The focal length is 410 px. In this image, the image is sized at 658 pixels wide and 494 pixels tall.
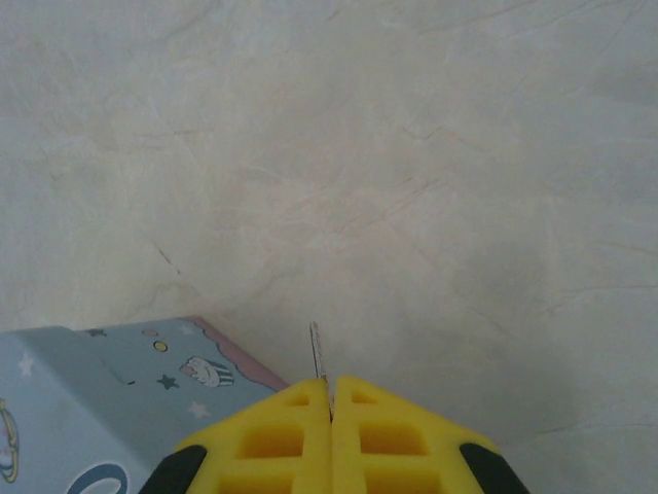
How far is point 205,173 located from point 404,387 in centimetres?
12.3

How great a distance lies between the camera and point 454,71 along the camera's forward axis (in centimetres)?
14.4

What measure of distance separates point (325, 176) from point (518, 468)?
0.120 metres

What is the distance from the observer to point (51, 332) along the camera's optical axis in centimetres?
11.7

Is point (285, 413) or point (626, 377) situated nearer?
point (285, 413)

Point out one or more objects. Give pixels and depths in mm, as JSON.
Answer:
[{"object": "thin key", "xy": [317, 352], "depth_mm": 156}]

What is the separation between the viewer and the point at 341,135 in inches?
6.23

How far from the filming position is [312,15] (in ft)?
0.548

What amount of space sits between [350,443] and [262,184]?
12.4 cm

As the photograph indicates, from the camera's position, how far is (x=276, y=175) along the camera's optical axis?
0.168 metres

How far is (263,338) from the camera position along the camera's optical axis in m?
0.165

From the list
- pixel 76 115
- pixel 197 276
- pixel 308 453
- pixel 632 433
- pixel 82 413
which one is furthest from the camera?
pixel 76 115

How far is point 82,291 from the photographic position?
0.672 ft

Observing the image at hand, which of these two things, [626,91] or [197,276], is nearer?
[626,91]

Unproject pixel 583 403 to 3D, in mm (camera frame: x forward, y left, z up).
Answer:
(123, -79, -48)

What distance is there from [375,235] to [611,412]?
91mm

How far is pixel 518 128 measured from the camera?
13.5 centimetres

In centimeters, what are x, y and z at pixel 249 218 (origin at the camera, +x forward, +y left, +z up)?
(17.1, 3.2, 1.3)
